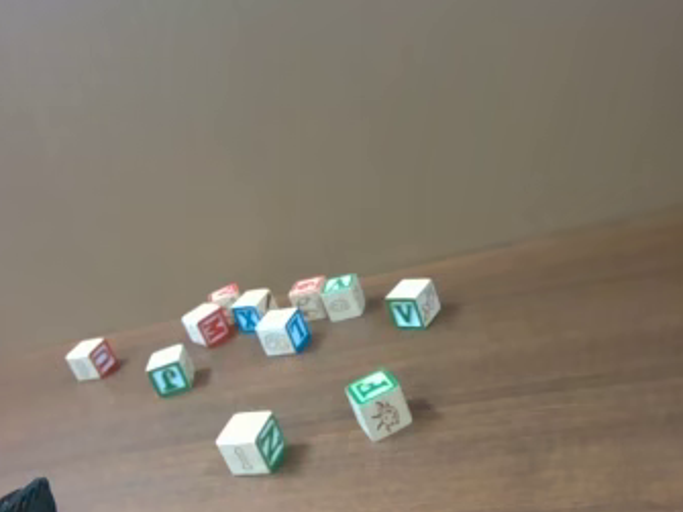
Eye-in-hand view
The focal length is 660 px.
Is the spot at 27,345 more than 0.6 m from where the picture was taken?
yes
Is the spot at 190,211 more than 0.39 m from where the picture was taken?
yes
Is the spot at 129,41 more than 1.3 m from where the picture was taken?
no
